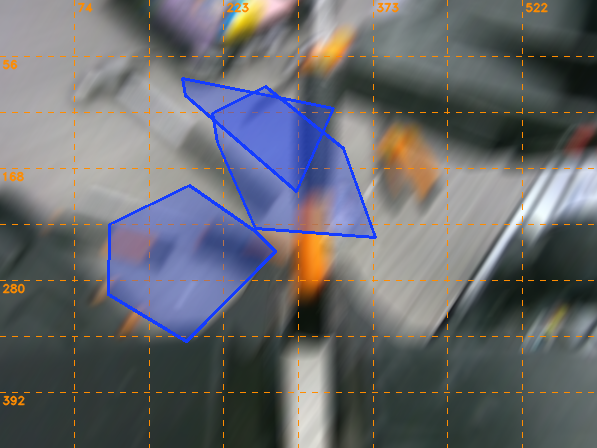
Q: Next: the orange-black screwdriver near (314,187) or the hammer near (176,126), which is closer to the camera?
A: the orange-black screwdriver
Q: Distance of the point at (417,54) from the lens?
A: about 12.3 cm
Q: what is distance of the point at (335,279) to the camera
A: about 12.0 cm
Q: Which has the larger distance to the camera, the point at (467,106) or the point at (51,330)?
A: the point at (51,330)
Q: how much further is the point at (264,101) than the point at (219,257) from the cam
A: about 9.1 cm
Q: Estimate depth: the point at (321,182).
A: about 13.0 cm
